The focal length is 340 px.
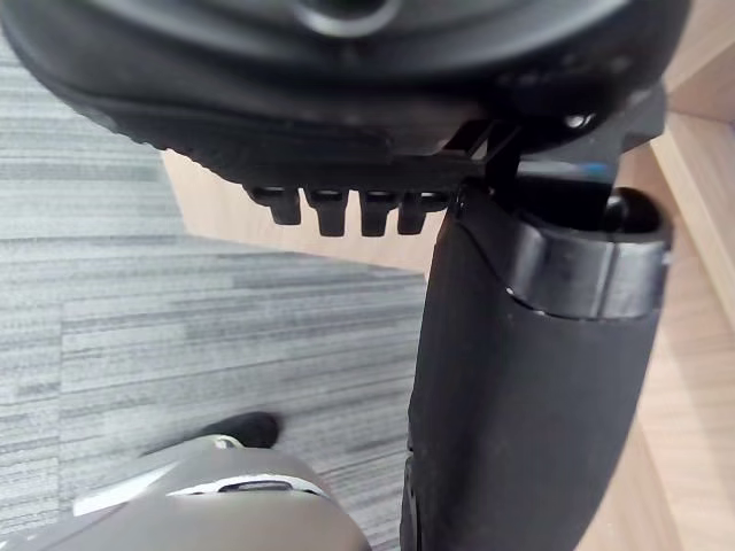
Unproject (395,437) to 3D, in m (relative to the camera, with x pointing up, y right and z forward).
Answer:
(-0.253, 0.025, 0.608)

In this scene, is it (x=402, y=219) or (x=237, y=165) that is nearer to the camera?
(x=237, y=165)

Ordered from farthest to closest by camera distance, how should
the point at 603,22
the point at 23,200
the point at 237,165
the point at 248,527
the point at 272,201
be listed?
the point at 23,200 → the point at 272,201 → the point at 248,527 → the point at 237,165 → the point at 603,22

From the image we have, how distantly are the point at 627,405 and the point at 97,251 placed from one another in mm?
705

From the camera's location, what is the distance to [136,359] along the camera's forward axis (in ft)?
1.717

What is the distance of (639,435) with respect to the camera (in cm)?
68.6

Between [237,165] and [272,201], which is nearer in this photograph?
[237,165]

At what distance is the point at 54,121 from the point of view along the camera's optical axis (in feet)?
1.940

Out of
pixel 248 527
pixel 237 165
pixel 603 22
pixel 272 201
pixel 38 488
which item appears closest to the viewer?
pixel 603 22

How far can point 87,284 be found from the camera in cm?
53.4

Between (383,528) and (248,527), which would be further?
(383,528)

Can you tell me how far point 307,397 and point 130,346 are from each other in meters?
0.279

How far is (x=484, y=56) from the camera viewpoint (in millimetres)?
38

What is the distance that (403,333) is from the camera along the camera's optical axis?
674 millimetres

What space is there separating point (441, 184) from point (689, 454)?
2.605 feet

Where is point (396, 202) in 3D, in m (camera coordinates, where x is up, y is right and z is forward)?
(0.034, 0.006, 0.128)

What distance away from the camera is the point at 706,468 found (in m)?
0.581

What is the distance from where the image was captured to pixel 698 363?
0.581 m

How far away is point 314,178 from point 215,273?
569 millimetres

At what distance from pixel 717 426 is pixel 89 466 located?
3.129 ft

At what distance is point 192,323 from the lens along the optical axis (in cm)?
56.3

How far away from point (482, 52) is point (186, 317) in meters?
0.623

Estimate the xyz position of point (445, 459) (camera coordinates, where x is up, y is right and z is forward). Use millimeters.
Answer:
(-29, 11, 61)
